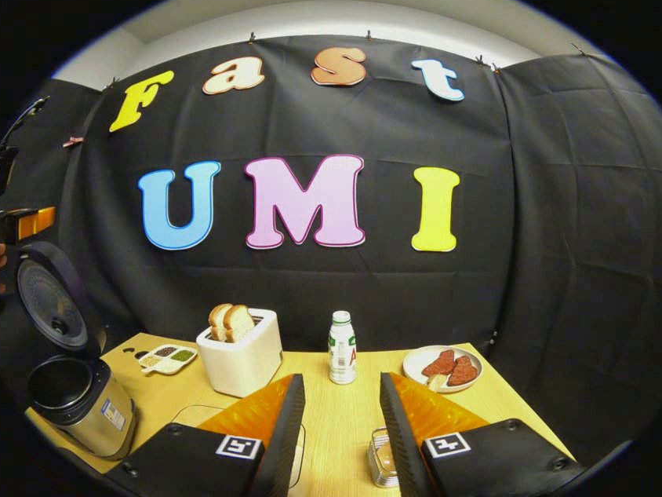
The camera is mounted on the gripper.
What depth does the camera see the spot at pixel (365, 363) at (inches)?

24.3 in

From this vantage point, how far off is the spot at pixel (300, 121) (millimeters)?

735 mm

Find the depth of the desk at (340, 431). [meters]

0.353 m

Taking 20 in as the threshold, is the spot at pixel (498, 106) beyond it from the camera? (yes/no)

yes

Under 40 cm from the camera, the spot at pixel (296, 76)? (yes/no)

no

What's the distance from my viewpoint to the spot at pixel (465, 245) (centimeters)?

79.1 cm

